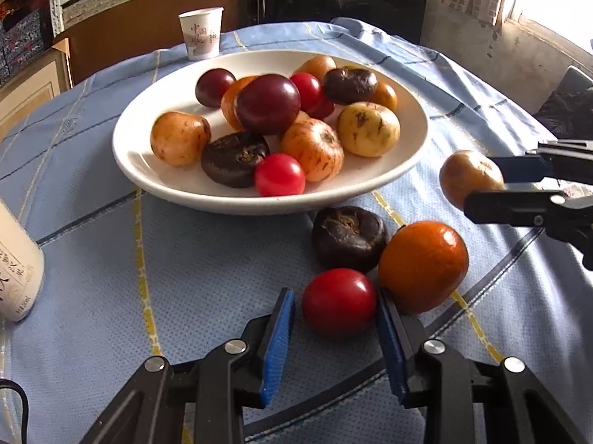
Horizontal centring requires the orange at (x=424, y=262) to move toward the left.
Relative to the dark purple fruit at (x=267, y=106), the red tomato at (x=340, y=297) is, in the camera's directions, 4.1 cm right, 9.7 cm down and 3.4 cm back.
